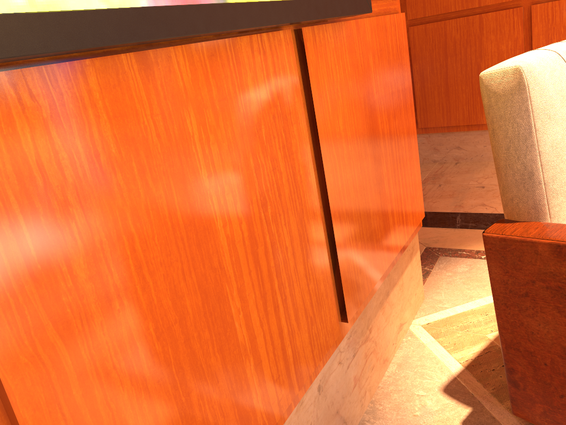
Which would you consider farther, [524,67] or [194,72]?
[524,67]

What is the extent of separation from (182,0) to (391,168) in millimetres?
1032

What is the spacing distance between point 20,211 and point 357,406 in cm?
120

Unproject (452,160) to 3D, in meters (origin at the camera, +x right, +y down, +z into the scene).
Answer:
(1.31, -0.25, 3.78)

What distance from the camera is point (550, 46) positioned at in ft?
4.21

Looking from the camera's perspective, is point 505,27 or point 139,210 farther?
point 505,27

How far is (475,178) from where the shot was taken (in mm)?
3330

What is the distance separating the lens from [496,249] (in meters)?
1.19

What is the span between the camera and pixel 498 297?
123cm

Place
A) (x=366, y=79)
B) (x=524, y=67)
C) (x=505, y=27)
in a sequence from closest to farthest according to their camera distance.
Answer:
(x=524, y=67) → (x=366, y=79) → (x=505, y=27)

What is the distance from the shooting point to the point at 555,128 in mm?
1158

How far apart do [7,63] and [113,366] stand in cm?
40

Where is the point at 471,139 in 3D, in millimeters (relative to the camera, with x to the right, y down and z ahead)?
(1406, -397, 3660)

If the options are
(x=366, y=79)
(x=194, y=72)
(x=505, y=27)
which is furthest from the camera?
(x=505, y=27)

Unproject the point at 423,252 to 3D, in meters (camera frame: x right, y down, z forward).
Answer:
(0.70, 0.29, 2.43)

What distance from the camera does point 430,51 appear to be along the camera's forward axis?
140 inches

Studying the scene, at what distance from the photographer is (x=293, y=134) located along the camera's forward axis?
105 cm

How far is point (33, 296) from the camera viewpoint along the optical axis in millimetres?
559

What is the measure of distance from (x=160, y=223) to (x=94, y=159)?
5.7 inches

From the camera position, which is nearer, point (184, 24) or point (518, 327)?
point (184, 24)

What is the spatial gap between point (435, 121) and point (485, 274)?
1828mm

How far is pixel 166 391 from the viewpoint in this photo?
74cm

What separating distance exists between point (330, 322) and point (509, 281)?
0.45m
